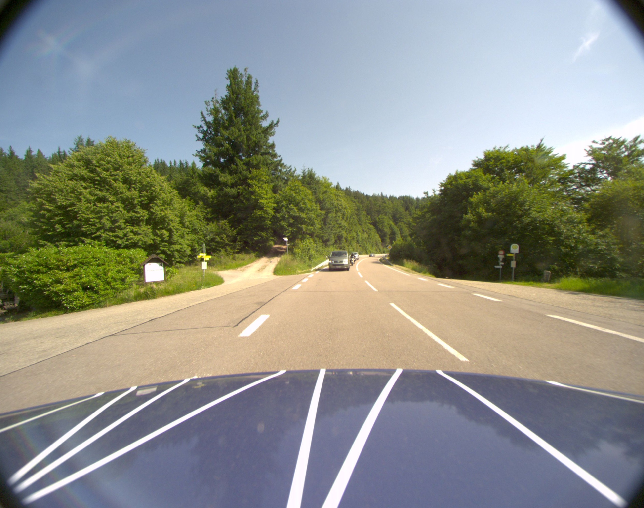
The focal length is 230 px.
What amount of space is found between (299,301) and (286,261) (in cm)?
1355

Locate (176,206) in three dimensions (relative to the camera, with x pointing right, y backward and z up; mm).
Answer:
(-13869, -21379, 4757)

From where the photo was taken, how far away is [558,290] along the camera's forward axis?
1278cm

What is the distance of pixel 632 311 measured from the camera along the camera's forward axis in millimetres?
7431

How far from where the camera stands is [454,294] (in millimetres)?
9588

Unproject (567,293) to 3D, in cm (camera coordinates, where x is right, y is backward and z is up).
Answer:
(1313, -1215, -197)

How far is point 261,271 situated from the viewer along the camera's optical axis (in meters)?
21.8

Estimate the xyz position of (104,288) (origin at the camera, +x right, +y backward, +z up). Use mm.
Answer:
(-12048, -12459, -1782)

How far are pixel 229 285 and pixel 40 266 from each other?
9.15 m

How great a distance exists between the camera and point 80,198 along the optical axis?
14.9 metres

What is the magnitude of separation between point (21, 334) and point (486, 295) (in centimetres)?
1778

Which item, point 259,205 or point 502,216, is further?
point 259,205

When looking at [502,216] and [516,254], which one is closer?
[516,254]

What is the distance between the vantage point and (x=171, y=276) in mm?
15832

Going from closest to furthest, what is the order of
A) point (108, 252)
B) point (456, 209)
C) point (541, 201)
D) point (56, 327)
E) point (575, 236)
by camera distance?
point (56, 327) < point (108, 252) < point (575, 236) < point (541, 201) < point (456, 209)

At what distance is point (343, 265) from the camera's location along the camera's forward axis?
21.5 metres

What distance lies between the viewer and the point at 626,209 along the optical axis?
18.7m

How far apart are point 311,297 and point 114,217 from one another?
16340mm

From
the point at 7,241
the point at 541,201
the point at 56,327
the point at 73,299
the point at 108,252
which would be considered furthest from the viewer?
the point at 7,241

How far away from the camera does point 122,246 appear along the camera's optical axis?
15828 mm

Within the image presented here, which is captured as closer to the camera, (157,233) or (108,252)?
(108,252)

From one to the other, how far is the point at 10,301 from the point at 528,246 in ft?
129

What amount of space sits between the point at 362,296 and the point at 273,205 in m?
23.1
